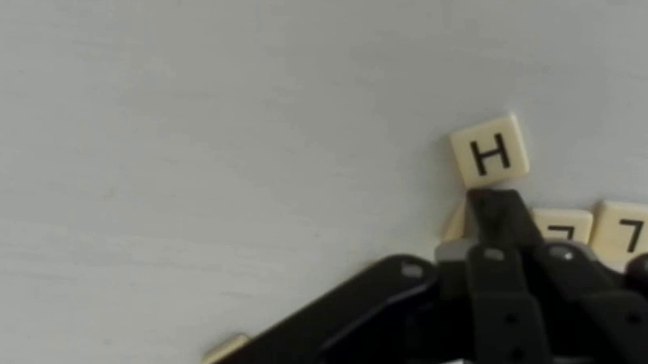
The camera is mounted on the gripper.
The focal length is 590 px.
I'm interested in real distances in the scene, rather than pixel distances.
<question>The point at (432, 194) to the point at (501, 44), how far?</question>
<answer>48 mm</answer>
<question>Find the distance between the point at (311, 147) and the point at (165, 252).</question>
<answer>58 mm</answer>
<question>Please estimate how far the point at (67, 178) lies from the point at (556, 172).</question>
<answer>141 mm</answer>
